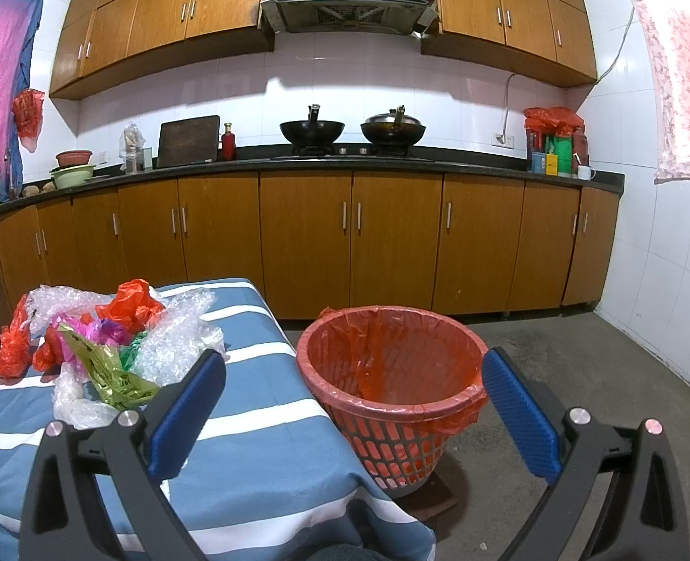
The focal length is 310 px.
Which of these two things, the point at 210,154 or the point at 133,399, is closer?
the point at 133,399

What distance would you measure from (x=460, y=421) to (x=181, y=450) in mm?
355

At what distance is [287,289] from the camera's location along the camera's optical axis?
1.356 m

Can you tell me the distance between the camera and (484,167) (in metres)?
1.168

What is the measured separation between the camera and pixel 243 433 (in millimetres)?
275

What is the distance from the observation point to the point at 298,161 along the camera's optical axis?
1.152m

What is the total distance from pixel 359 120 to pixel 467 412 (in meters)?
1.666

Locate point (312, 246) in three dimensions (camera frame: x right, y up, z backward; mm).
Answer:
(-135, 143, -1289)

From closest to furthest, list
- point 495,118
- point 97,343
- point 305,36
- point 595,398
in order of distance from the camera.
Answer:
point 97,343 → point 595,398 → point 305,36 → point 495,118

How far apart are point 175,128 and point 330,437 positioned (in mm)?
1958

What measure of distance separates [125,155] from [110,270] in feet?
2.319

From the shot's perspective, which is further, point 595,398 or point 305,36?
point 305,36

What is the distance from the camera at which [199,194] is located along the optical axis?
119.1 centimetres

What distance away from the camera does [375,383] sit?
22.72 inches

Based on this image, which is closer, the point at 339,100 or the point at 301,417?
the point at 301,417

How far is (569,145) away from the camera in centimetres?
139.3

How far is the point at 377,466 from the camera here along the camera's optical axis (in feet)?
1.253

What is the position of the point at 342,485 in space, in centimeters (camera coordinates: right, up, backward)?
(-0.3, -18.5, -23.5)

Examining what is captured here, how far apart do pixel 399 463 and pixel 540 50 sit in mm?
1983

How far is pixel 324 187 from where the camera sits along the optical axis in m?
1.205

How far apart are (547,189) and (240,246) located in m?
1.444

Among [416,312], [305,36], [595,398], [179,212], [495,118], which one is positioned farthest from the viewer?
[495,118]

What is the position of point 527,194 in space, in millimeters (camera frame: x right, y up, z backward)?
(840, 391, -1210)
